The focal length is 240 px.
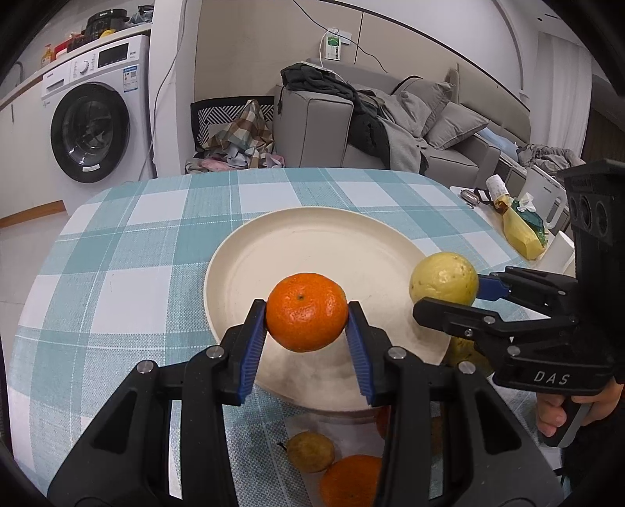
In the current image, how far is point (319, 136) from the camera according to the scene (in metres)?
0.835

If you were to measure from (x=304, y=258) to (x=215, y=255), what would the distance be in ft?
0.271

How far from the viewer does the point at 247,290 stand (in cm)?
18.6

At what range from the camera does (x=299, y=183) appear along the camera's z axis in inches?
13.79

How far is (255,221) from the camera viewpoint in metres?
0.220

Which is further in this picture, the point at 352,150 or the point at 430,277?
the point at 352,150

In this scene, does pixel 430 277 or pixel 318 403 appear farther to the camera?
pixel 430 277

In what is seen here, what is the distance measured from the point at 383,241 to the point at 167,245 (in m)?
0.223

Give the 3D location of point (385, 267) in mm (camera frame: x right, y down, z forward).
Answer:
(78, 23, 225)

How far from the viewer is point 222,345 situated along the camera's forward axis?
0.272ft

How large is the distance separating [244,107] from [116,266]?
140.4 centimetres

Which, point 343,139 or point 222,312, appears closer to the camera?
point 222,312

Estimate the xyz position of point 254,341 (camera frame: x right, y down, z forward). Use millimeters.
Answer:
(-21, 40, 91)

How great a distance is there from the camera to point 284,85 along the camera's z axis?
943 mm

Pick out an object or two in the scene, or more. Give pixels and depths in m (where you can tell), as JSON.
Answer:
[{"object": "washing machine", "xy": [98, 113]}, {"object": "guava", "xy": [443, 278], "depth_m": 0.126}, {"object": "laundry basket", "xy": [234, 133], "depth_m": 1.246}, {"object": "small brownish fruit", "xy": [311, 451]}, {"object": "teal checked cloth", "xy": [137, 254], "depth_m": 0.202}, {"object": "cream plate", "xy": [313, 242], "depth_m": 0.237}]

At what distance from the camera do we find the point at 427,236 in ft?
0.935

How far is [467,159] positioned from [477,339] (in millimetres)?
1570

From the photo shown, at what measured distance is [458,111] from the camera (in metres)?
1.072
